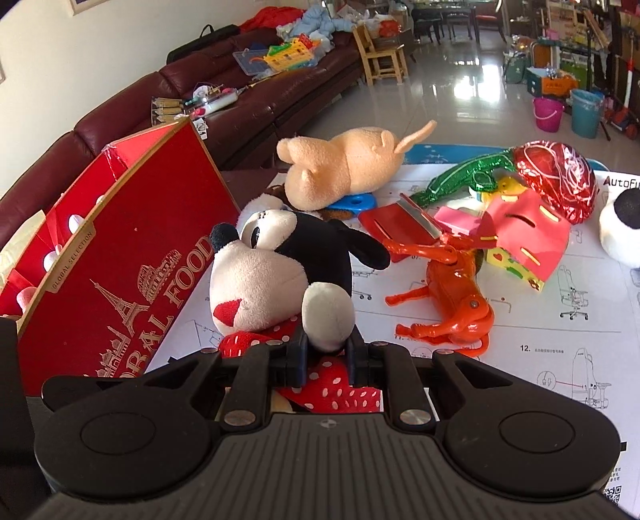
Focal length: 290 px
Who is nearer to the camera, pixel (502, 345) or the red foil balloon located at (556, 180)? Pixel (502, 345)
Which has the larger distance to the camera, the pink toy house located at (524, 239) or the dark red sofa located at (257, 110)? The dark red sofa
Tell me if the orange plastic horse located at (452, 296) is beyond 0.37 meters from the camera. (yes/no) No
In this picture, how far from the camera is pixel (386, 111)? Approx. 1.898 meters
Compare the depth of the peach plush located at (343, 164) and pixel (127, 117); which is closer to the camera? The peach plush located at (343, 164)
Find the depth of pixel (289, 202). Approx. 0.444 meters
